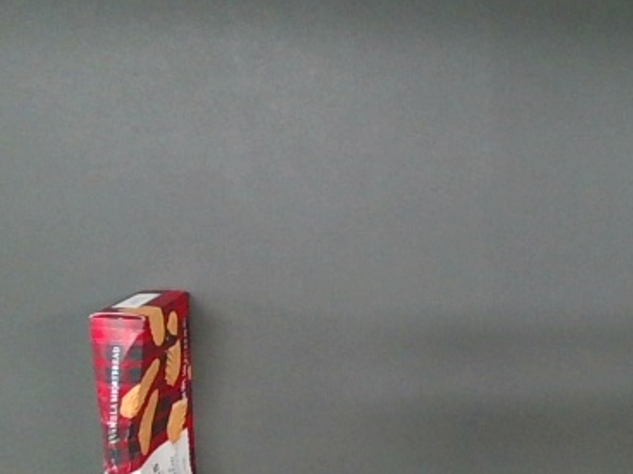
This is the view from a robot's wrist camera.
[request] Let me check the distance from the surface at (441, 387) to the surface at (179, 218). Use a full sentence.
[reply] The actual distance between the surface at (441, 387) and the surface at (179, 218) is close to 256 mm.
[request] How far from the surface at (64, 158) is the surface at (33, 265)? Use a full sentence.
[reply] The surface at (33, 265) and the surface at (64, 158) are 91 mm apart.
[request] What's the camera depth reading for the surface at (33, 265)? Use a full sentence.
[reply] The distance from the camera to the surface at (33, 265) is 565 mm.
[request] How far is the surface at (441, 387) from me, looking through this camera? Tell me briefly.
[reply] The depth at the surface at (441, 387) is 546 mm.
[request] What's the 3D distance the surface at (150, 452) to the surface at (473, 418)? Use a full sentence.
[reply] The surface at (150, 452) and the surface at (473, 418) sit about 261 mm from each other.
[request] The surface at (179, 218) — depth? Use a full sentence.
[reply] Along the camera's viewing axis, the surface at (179, 218) is 555 mm out.
